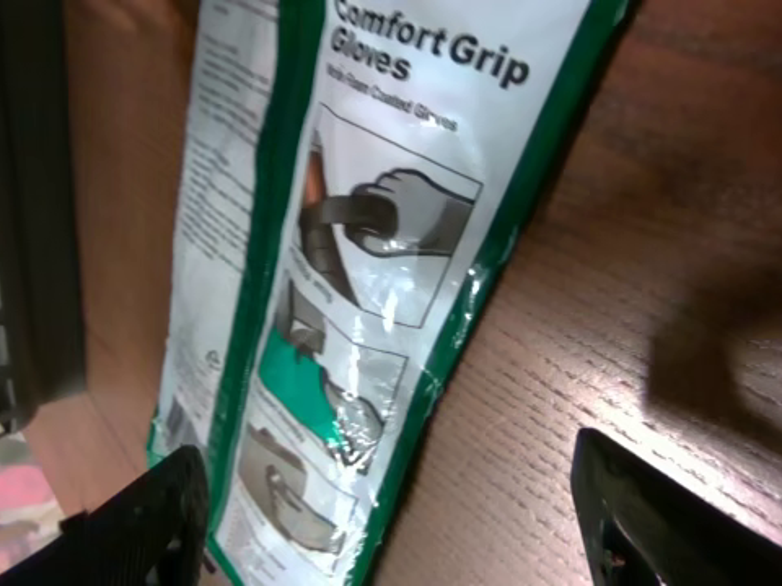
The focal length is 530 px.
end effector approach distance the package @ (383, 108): 5.1 cm
